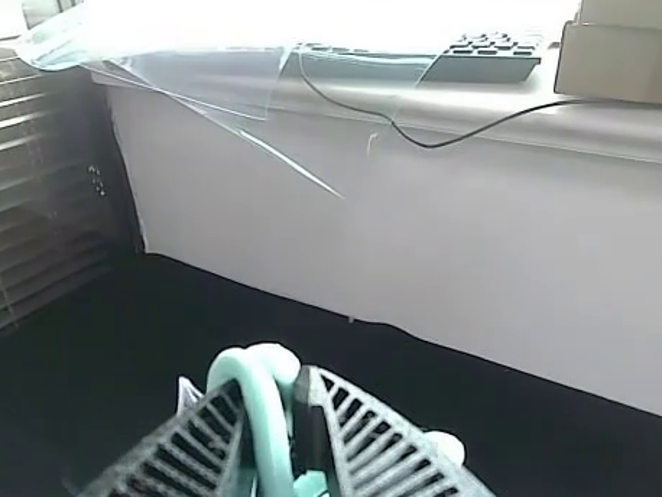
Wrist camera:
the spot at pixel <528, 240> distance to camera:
0.50 meters.
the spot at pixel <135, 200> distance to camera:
0.72 meters.
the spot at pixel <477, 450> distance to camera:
0.52 meters.
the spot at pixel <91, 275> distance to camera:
0.75 meters.
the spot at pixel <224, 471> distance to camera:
0.10 meters.
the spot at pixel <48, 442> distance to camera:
0.54 meters.
